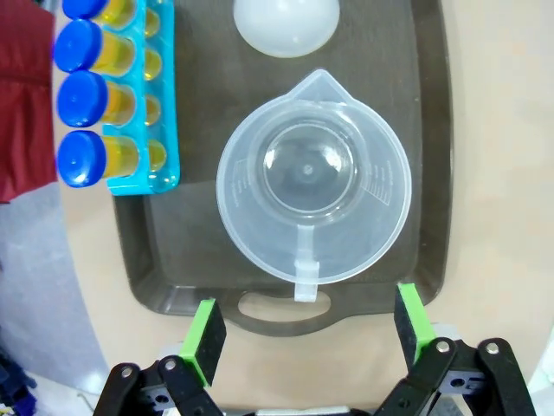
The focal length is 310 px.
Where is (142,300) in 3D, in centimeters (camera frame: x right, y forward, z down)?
(-13.0, 27.2, 8.3)

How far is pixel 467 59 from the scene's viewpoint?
229mm

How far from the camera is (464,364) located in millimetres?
80

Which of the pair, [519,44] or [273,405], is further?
[273,405]

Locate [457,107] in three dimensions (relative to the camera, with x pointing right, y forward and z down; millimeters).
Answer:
(160, 241, -96)

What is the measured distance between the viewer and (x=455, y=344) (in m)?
0.087

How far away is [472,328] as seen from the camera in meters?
0.293

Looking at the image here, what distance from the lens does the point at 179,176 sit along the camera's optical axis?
0.262m

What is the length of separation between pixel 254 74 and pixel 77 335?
6.151 feet

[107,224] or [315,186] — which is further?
[107,224]

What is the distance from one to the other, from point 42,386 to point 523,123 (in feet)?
9.596

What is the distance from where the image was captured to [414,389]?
0.241 feet

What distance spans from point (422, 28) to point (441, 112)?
0.249ft

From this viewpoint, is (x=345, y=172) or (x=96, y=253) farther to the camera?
(x=96, y=253)

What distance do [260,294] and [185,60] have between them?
0.731 feet

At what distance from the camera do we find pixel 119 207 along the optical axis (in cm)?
24.9

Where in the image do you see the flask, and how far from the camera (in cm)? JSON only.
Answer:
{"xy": [286, 22], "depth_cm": 19.7}

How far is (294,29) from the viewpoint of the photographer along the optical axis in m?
0.203

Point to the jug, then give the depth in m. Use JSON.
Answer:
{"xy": [312, 177], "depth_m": 0.249}
